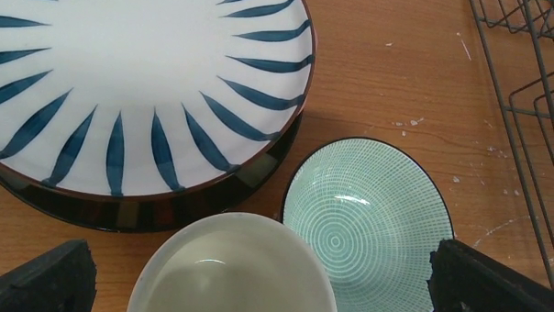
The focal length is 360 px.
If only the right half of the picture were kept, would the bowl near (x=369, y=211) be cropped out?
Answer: no
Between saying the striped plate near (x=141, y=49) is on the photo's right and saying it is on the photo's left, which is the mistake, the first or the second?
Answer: the first
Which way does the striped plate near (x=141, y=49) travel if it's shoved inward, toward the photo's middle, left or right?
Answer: right
